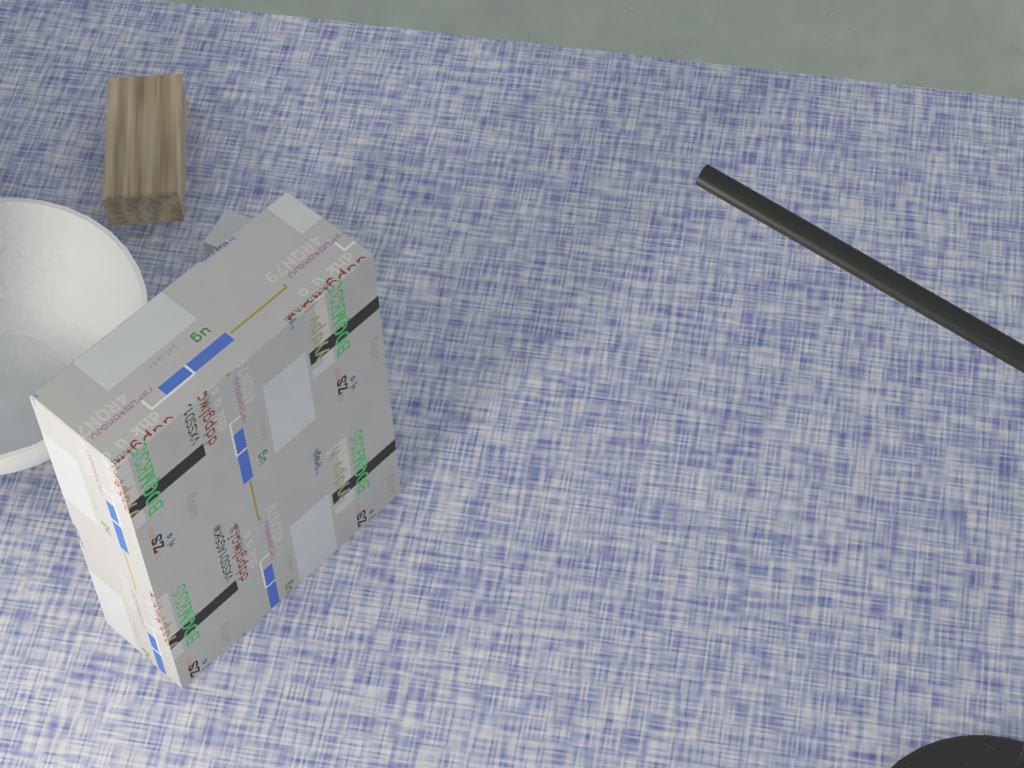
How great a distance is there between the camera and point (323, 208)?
1.37 meters

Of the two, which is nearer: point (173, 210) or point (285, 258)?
point (285, 258)

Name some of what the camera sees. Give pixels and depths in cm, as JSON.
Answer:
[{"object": "block", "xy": [145, 150], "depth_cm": 136.3}]

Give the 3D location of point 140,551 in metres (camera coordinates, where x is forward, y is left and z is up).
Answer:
(1.064, 0.177, -0.080)

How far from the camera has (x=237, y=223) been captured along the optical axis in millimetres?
1345

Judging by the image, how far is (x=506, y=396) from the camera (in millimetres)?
1282

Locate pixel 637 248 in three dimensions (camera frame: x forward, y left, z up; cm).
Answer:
(134.4, -7.6, 8.2)

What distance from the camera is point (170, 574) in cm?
109.8

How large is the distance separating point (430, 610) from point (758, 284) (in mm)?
291

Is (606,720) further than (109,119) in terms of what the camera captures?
No

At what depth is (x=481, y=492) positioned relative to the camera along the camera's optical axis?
1.24m

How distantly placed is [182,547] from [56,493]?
0.18m

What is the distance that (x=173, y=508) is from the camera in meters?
1.06

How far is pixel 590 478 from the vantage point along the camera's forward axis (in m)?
1.25

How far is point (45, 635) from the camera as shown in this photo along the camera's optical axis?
1197mm

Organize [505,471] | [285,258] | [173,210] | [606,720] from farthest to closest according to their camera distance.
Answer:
[173,210] > [505,471] > [606,720] > [285,258]

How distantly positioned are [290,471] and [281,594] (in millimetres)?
99

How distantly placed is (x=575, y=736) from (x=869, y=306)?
33.0 cm
